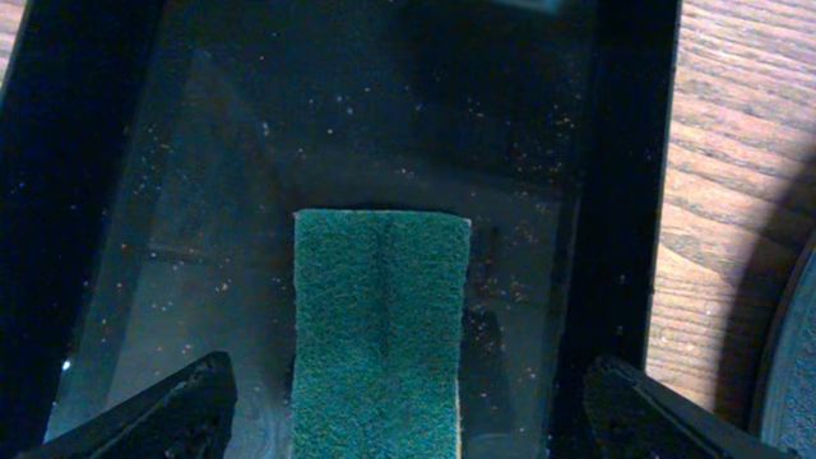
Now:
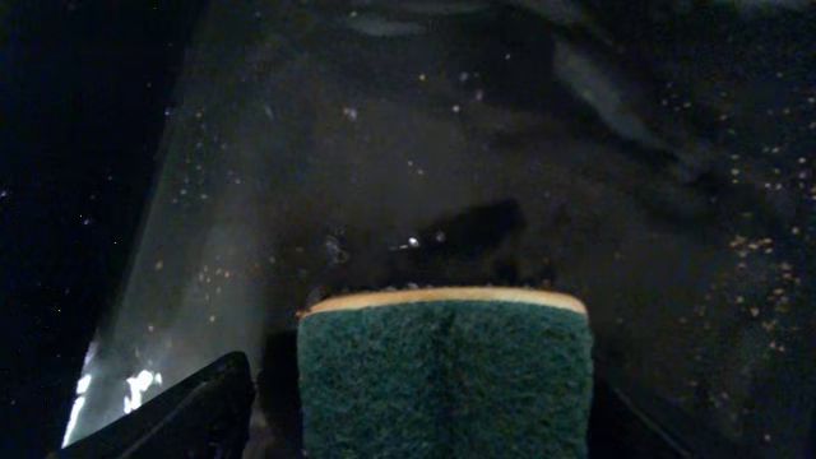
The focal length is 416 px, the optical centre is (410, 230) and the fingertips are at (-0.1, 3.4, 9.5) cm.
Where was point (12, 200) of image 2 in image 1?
[30, 192]
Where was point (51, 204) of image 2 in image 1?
[52, 195]
